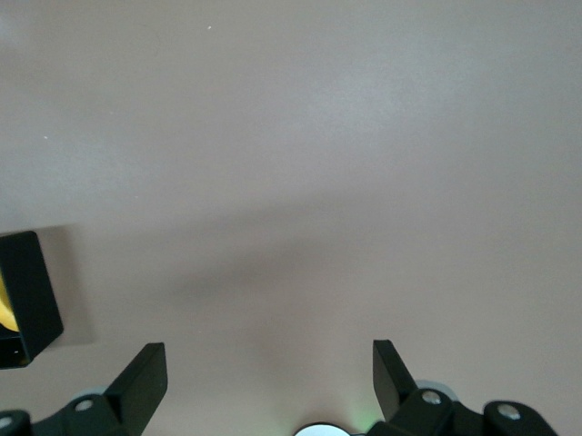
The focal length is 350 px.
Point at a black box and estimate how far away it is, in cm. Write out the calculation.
Position in the image: (25, 281)
Opposite edges: (31, 232), (31, 361)
Size in pixels = 361 - 232 = 129 px
Physical size ~ 23.5 cm
Distance from the camera = focal length * physical size / size in pixels = 350 * 23.5 / 129 = 63.8 cm
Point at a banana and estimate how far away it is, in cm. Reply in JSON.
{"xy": [6, 313], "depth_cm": 62.1}
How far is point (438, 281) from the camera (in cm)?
63.4
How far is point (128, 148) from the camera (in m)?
0.639
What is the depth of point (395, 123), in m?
0.589
